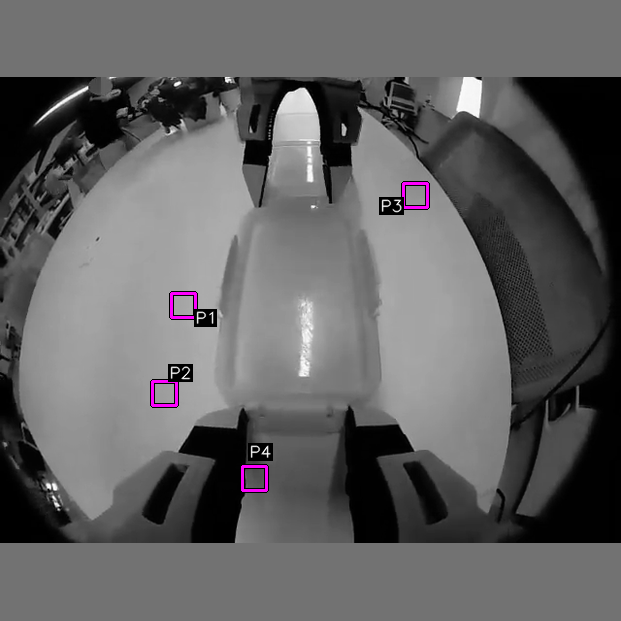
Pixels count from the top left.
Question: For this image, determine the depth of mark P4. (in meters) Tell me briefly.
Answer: Its depth is about 0.107 m.

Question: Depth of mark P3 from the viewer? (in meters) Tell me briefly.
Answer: It's 0.210 m away.

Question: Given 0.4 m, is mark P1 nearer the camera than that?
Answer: Yes.

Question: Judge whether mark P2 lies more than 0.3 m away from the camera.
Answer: No.

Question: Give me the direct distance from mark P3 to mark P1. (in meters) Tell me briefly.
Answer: roughly 0.297 m

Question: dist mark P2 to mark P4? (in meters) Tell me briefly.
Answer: It's about 0.097 m.

